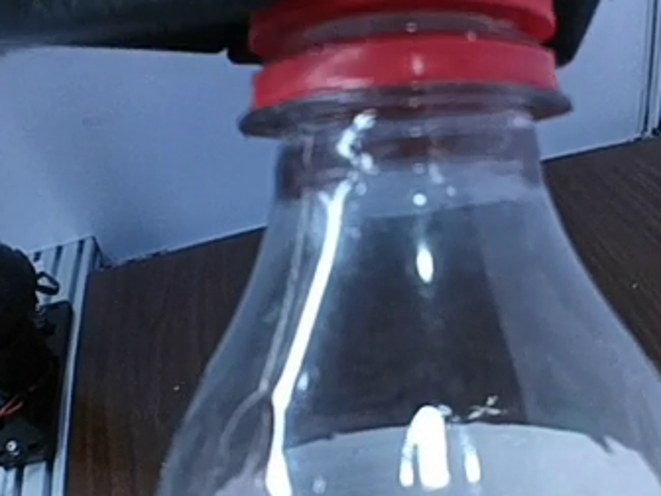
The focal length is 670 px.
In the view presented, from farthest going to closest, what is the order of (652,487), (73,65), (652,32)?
1. (652,32)
2. (73,65)
3. (652,487)

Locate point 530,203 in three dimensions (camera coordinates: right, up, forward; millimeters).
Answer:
(21, 5, 67)

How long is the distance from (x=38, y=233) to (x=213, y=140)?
243 millimetres

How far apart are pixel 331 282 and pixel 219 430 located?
0.065 feet

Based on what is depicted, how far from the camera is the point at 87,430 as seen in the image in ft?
1.74

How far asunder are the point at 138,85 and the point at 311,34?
2.183 ft

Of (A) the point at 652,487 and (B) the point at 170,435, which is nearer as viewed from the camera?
(A) the point at 652,487

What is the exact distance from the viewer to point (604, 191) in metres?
0.68

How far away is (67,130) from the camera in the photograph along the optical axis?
0.69 metres

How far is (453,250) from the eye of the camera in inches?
2.48

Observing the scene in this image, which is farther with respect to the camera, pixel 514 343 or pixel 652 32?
pixel 652 32

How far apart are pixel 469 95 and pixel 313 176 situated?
0.058 feet

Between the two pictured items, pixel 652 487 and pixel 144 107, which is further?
pixel 144 107

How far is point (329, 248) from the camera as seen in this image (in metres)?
0.07

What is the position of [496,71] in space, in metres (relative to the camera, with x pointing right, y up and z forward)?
(0.016, 0.018, 0.063)

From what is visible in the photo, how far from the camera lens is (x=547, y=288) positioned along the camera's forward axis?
6.4 cm

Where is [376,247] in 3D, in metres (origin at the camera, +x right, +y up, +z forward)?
(0.004, 0.000, 0.064)

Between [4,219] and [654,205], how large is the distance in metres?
0.73

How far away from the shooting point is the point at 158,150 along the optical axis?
0.72 m

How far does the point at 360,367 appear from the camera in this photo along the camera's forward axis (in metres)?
0.06

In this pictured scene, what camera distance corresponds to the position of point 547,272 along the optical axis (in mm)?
65

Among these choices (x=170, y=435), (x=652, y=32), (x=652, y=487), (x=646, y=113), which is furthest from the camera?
(x=646, y=113)

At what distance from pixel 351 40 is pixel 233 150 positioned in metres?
0.69
